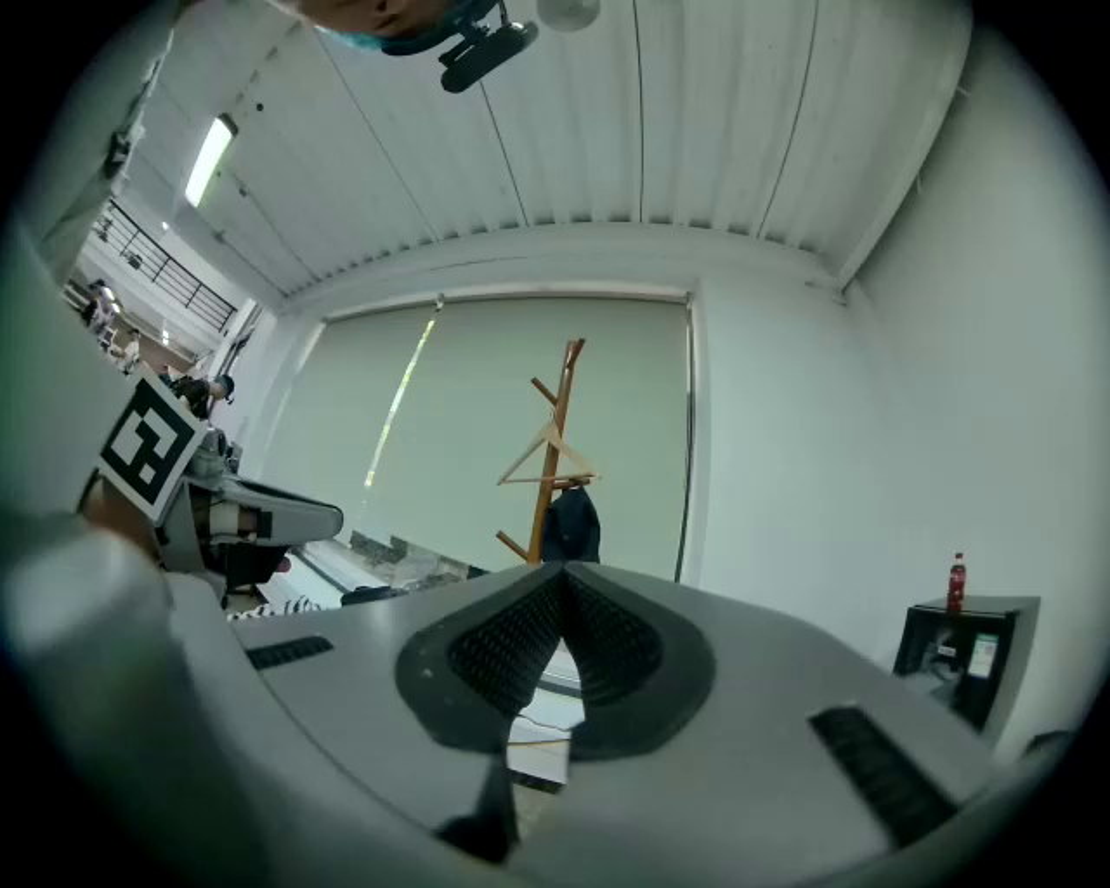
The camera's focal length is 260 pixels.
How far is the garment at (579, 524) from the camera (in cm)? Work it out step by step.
Physical span ≈ 12.6 cm
Endpoints: (543, 524), (599, 524)
Apparent span = 599 − 543 = 56 px
Distance from the camera = focal length × physical span / apparent span = 260 × 12.6 / 56 = 58.5 cm
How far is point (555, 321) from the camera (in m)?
1.563
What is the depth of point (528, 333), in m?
1.572
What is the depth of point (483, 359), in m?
1.574
